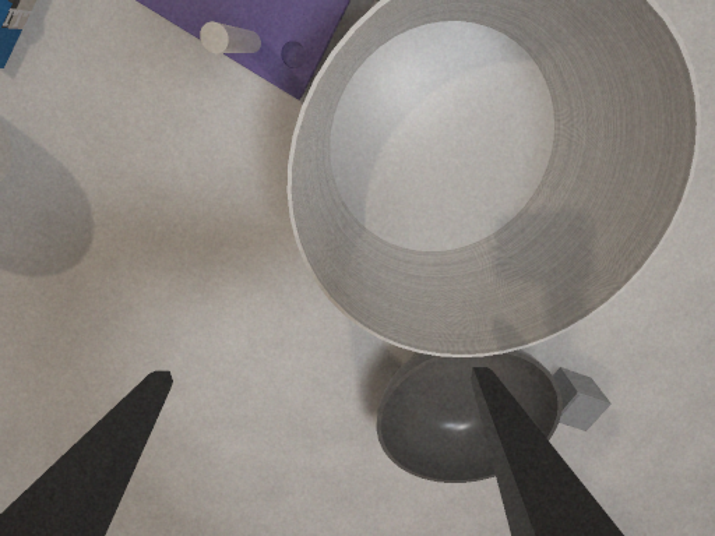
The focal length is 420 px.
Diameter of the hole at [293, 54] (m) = 0.012 meters
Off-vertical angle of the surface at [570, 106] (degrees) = 14°
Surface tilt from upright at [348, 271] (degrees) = 7°
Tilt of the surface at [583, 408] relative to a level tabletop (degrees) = 0°
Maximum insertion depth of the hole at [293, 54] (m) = 0.006 meters
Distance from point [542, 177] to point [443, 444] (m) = 0.215 meters
